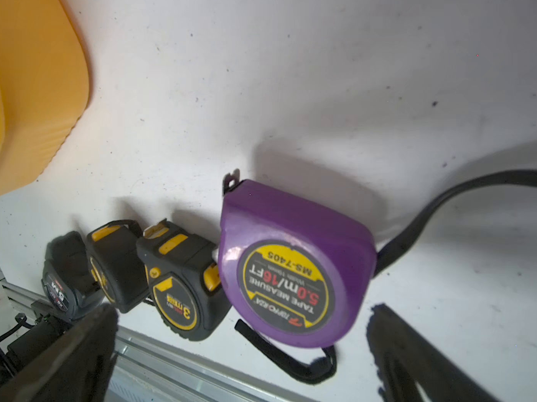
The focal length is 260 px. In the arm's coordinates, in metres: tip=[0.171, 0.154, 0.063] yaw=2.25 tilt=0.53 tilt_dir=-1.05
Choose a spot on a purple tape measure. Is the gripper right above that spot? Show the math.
Purple tape measure: at (293, 265)
Going straight down, the gripper lands at: (266, 276)
Offset right in the image: about 0.011 m
Offset up in the image: about 0.010 m
Image right, in the arm's axes = (cos(yaw), sin(yaw)) = (cos(2.25), sin(2.25)) = (-0.628, 0.778)
Image up, in the arm's axes = (-sin(yaw), cos(yaw)) = (-0.778, -0.628)
Move = offset right * image right + offset up * image up = 0.011 * (-0.628, 0.778) + 0.010 * (-0.778, -0.628) = (-0.015, 0.002) m
Target = tip + move = (0.171, 0.154) + (-0.015, 0.002) = (0.156, 0.156) m
Length of the move = sqrt((-0.015)^2 + 0.002^2) = 0.015 m
Lined up (within 0.02 m)? 0.015 < 0.02, so yes
